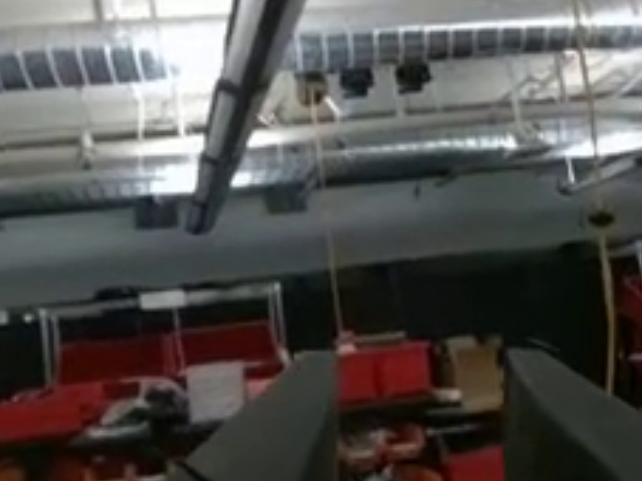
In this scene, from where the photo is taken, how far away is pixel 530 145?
5.185 m

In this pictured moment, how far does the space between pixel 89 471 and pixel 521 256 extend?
11.425ft

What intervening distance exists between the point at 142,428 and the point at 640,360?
3596mm

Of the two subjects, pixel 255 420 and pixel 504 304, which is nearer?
pixel 255 420

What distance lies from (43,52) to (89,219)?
1.500 m

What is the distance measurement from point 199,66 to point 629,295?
2795 millimetres

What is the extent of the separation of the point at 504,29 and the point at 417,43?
42.8 cm

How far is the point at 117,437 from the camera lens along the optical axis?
87.66 inches

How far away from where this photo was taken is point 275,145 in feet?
16.854

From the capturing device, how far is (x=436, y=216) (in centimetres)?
528.4

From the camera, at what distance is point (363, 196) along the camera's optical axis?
5.288 metres

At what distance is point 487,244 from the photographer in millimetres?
5260

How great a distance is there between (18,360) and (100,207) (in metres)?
0.991

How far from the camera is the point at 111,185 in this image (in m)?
5.048

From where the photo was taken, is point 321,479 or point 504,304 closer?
point 321,479

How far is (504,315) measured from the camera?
5.145m

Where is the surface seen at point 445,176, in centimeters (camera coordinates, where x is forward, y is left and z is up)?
(534.0, -72.6, 37.2)

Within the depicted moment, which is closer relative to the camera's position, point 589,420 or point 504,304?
point 589,420

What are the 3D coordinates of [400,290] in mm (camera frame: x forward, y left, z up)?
(5146, -444, -278)

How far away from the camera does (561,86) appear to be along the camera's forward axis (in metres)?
5.174

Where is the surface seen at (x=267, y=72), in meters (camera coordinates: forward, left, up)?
(3.106, 0.183, 0.572)
